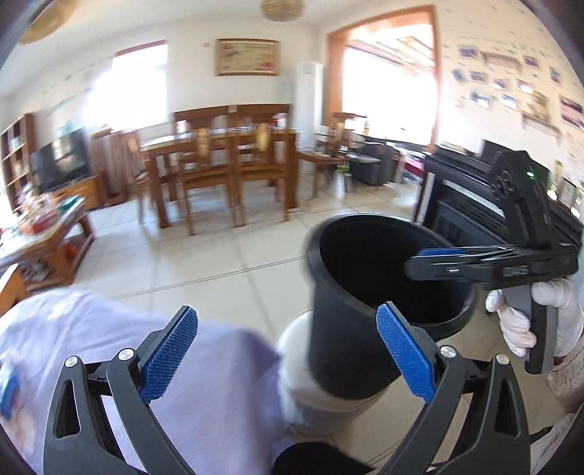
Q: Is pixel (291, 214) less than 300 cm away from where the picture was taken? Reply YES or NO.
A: YES
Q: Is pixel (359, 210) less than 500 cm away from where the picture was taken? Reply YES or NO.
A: YES
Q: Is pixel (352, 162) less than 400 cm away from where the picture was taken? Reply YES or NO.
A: YES
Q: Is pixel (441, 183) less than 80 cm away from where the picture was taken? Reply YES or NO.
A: NO
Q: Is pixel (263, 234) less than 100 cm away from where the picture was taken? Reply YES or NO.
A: NO
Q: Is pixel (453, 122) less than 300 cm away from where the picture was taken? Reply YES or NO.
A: YES
